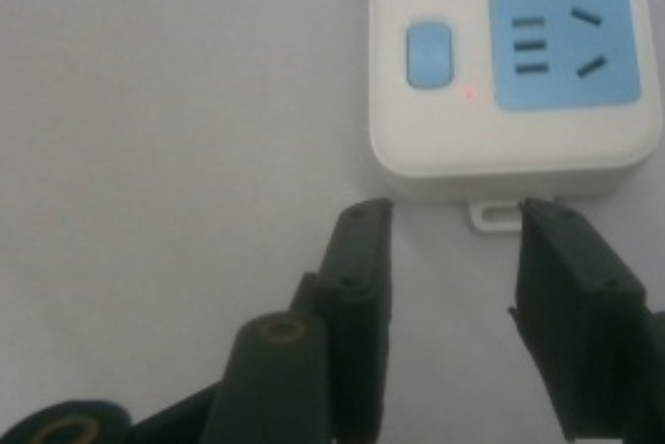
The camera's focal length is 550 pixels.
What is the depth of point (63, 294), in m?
0.17
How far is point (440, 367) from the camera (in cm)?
14.8
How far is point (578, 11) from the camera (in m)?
0.14
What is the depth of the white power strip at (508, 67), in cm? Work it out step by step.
Real size ≈ 6.9 cm
Edge pixels: (372, 67), (653, 67)
Size in pixels = 653 - 372 = 281 px
Distance = focal length × real size / size in pixels = 550 × 6.9 / 281 = 13.5 cm
